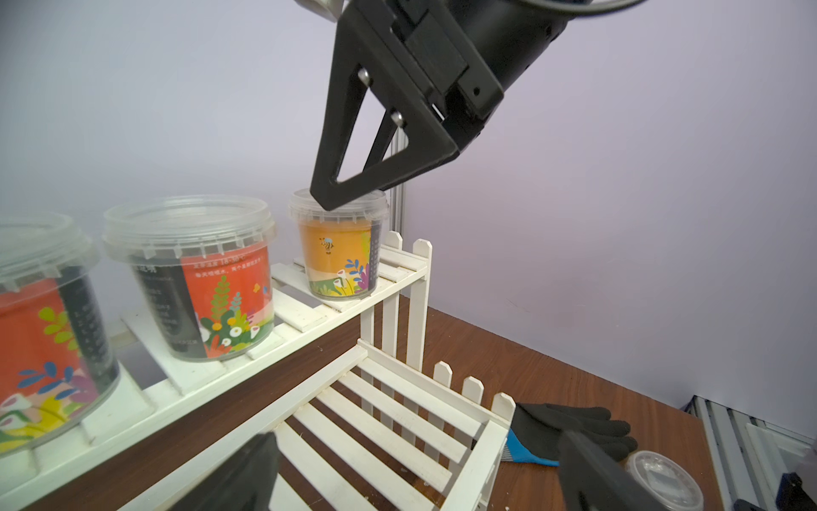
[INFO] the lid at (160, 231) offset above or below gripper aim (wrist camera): up 0.051 metres
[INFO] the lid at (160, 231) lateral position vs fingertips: left 0.103 metres
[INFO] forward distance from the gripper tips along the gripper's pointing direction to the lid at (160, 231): 0.052 metres
